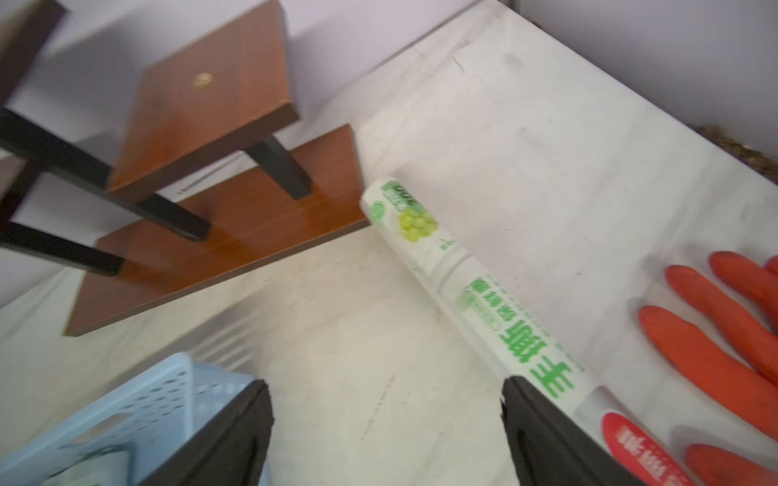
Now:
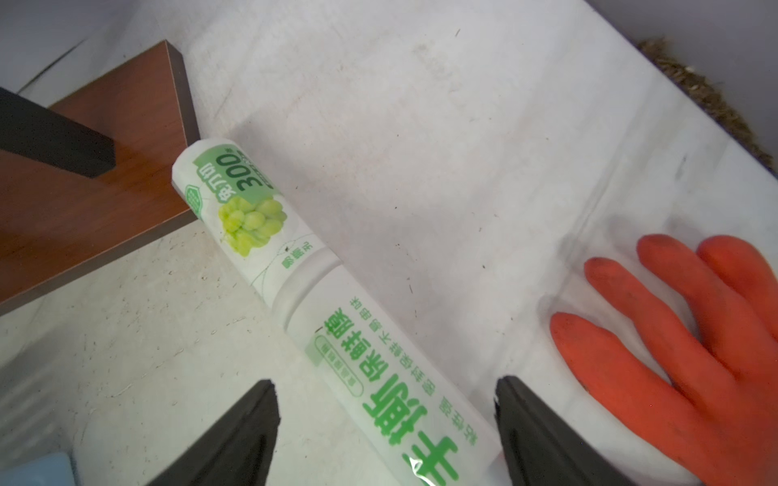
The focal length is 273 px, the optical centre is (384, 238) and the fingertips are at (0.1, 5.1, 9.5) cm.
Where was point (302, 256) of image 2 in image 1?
[452, 245]
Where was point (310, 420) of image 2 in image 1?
[438, 372]
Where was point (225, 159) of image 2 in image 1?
[398, 188]
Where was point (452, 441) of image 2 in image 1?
[567, 365]
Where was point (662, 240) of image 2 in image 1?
[730, 255]
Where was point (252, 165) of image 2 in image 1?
[411, 193]
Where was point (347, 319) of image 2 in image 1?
[486, 283]
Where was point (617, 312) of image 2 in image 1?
[697, 311]
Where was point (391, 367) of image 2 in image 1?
[519, 315]
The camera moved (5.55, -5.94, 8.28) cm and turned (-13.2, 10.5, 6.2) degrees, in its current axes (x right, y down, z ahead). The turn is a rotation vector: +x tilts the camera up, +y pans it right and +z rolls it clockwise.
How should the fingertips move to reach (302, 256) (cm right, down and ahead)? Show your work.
In image 1: (452, 245)
Lens distortion: small
Corrected for the turn = (452, 245) rotated by (13.2, -10.5, -6.2) degrees = (398, 177)
Parallax in x = 398 - 302 = 96 px
Pixels from centre = 398 - 384 = 14 px
Depth = (focal length × move right - pixels from centre × move ahead) / parallax = (273 × 5.55 - 14 × 8.28) / 96 = (1515.15 - 115.92) / 96 = 1399.23 / 96 = 14.6 cm
Right of the camera = (x - centre x) × depth / focal length = (302 - 384) × 14.6 / 273 = -4.4 cm
Down from the camera = (y - centre y) × depth / focal length = (256 - 238) × 14.6 / 273 = 1.0 cm
From the fingertips = (right, down, depth) - fingertips = (-4.4, 1.0, 14.6) - (0.1, 5.1, 9.5) = (-4.5, -4.1, 5.1) cm
Would closing now pinch that exact spot? no
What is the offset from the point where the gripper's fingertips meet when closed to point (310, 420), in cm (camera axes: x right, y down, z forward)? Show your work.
In image 1: (438, 372)
Lens distortion: small
Corrected for the turn = (438, 372) rotated by (13.2, -10.5, -6.2) degrees = (395, 296)
Parallax in y = 296 - 420 = -124 px
Pixels from centre = 296 - 238 = 58 px
Depth = (focal length × move down - pixels from centre × move ahead) / parallax = (273 × (-5.94) - 58 × 8.28) / (-124) = (-1621.62 - 480.24) / (-124) = -2101.86 / (-124) = 17.0 cm
Right of the camera ≈ -4.6 cm
Down from the camera ≈ 10.7 cm
From the fingertips = (right, down, depth) - fingertips = (-4.6, 10.7, 17.0) - (0.1, 5.1, 9.5) = (-4.7, 5.6, 7.5) cm
Would closing now pinch that exact spot? no
